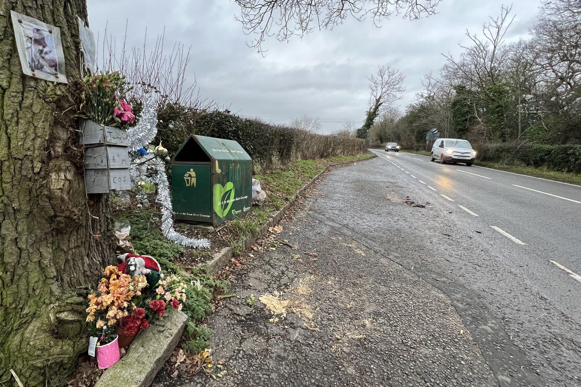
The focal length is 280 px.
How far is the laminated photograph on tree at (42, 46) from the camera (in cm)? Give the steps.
Endpoints: (11, 10), (67, 83)
Physical span ≈ 48.5 cm
Apparent span = sqrt((67 - 11)^2 + (83 - 10)^2) = 92 px
Distance = focal length * physical span / apparent span = 280 * 48.5 / 92 = 147.6 cm
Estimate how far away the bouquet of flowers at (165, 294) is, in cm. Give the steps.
Endpoints: (142, 295), (186, 295)
Physical span ≈ 30.9 cm
Apparent span = 186 - 142 = 44 px
Distance = focal length * physical span / apparent span = 280 * 30.9 / 44 = 196.6 cm
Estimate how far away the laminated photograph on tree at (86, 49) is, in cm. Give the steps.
Endpoints: (82, 21), (91, 74)
Physical span ≈ 35.6 cm
Apparent span = sqrt((91 - 82)^2 + (74 - 21)^2) = 54 px
Distance = focal length * physical span / apparent span = 280 * 35.6 / 54 = 184.6 cm
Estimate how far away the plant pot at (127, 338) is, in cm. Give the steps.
Endpoints: (121, 327), (121, 348)
Physical span ≈ 12.6 cm
Apparent span = 348 - 327 = 21 px
Distance = focal length * physical span / apparent span = 280 * 12.6 / 21 = 168.0 cm
